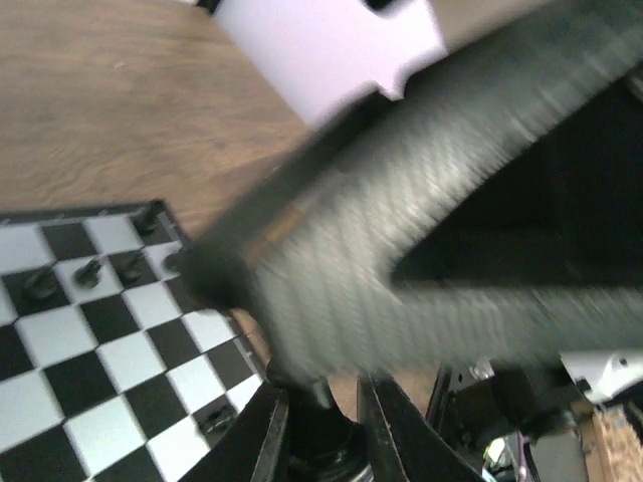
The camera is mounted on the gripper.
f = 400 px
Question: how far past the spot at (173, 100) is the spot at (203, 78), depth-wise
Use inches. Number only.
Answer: 3.3

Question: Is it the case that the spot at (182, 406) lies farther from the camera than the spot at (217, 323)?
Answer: Nope.

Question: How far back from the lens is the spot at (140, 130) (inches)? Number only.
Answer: 16.2

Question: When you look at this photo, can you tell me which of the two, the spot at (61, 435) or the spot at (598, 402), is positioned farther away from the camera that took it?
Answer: spot at (598, 402)

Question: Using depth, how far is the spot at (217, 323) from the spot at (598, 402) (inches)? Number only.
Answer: 13.8

